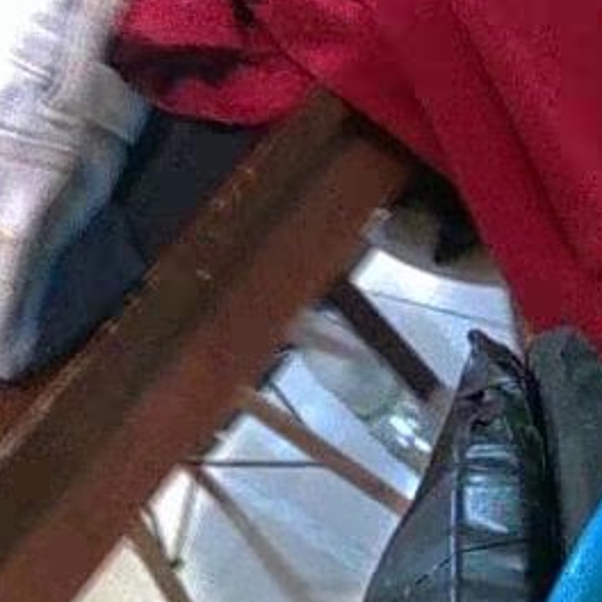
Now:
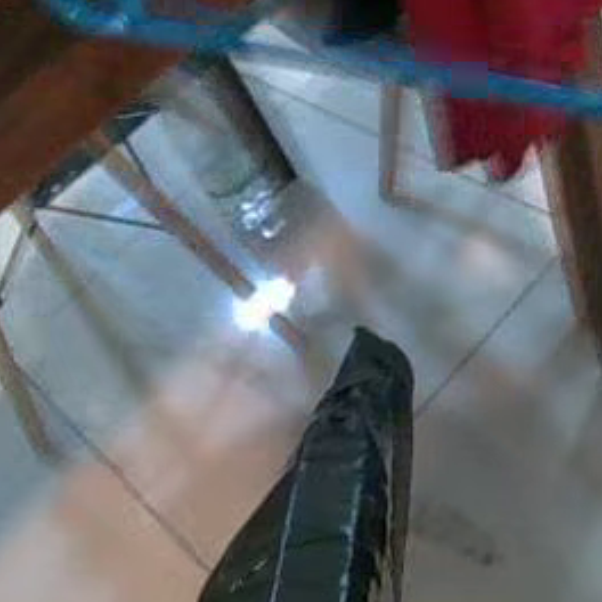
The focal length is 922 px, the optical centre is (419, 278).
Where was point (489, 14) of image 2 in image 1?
[571, 225]
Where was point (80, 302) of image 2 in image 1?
[254, 545]
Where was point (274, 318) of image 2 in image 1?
hidden
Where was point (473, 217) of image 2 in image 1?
out of view
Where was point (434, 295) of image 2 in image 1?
hidden
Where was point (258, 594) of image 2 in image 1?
on the gripper
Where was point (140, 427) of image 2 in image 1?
out of view
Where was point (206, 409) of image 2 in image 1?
out of view
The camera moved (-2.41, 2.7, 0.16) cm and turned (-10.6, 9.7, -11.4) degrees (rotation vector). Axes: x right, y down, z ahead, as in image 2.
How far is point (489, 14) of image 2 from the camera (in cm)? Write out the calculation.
In image 1: (571, 225)
Lens distortion: small
Corrected for the turn = (571, 225) rotated by (10.6, -9.7, 11.4) degrees = (441, 69)
Parallax in y = 69 - 14 = 55 px
Pixels from centre = 69 - 278 = -209 px
Depth = (focal length · move down - pixels from centre · move ahead) / parallax = (922 · 2.7 - (-209) · 0.16) / 55 = (2489.4 - (-33.44)) / 55 = 2522.84 / 55 = 45.9 cm
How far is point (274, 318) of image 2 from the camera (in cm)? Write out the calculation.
In image 1: hidden, so can't triangulate
Estimated depth ≈ 102.6 cm
